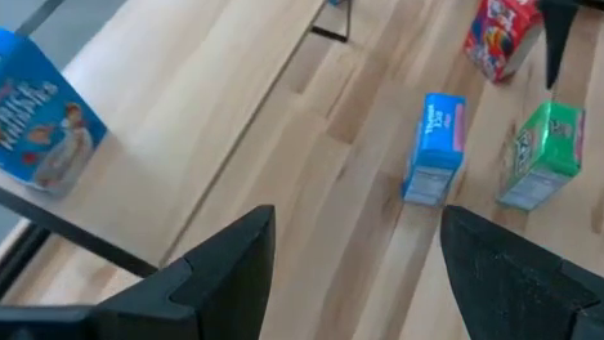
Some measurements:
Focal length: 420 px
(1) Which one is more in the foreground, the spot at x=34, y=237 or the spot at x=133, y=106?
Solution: Closer: the spot at x=133, y=106
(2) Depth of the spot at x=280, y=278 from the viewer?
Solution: It's 471 mm away.
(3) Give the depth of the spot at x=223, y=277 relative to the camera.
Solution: Somewhere near 69 mm.
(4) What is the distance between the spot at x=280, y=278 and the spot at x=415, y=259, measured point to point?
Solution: That's roughly 154 mm.
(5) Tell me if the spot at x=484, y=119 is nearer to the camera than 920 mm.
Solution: Yes.
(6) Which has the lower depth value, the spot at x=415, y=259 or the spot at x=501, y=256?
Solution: Pretty sure it's the spot at x=501, y=256.
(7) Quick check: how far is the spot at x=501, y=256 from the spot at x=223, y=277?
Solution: They're about 50 mm apart.
